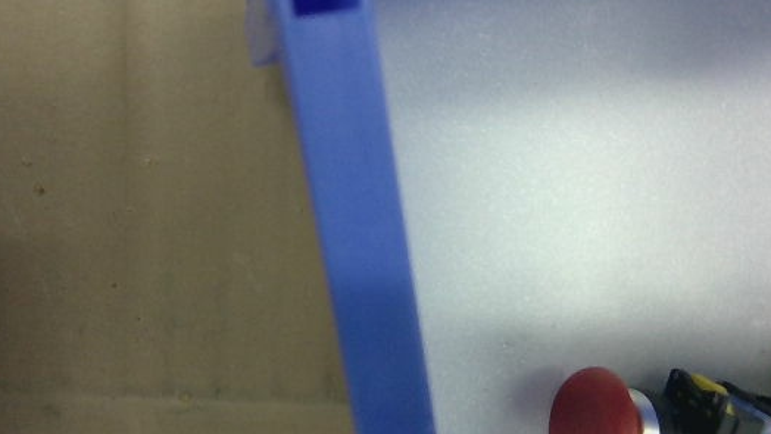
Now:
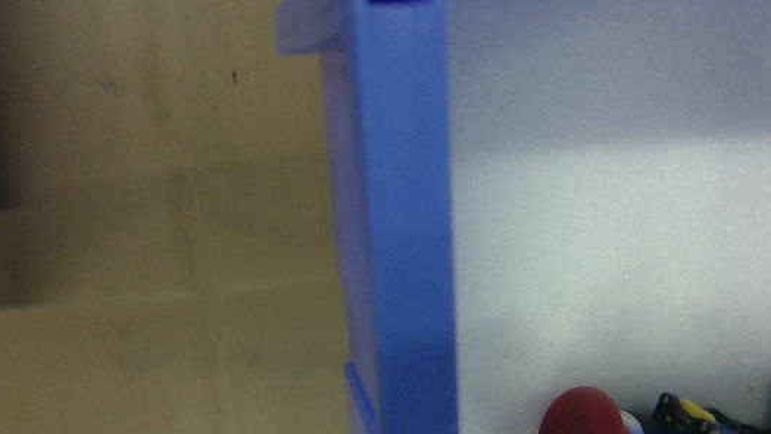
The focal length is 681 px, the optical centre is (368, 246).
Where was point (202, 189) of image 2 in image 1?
out of view
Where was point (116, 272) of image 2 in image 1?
out of view
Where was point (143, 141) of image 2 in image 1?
out of view
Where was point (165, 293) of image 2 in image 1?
out of view
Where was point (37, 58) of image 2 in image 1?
out of view
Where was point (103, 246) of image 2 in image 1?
out of view
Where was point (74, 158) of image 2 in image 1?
out of view
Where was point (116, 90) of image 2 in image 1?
out of view
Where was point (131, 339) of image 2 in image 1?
out of view
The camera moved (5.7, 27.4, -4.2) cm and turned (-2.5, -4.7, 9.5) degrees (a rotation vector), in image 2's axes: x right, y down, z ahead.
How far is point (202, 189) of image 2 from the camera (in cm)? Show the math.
Match in image 1: out of view, so can't triangulate
Depth ≈ 35.7 cm
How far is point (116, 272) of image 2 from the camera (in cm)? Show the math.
Match in image 1: out of view, so can't triangulate
Depth ≈ 36.6 cm
